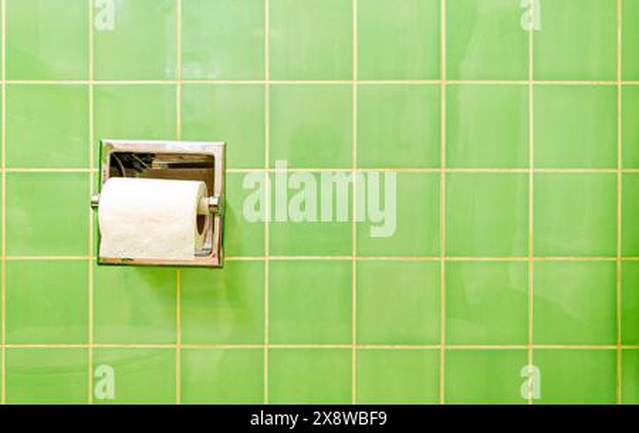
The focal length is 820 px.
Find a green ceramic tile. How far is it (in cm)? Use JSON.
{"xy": [398, 303], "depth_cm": 103.9}
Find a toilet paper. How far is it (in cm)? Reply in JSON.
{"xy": [151, 219], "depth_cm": 94.7}
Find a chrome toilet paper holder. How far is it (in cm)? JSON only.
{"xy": [173, 171], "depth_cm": 101.3}
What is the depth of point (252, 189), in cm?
103.1
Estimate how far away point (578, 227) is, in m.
1.033
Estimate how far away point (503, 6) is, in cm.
102.3
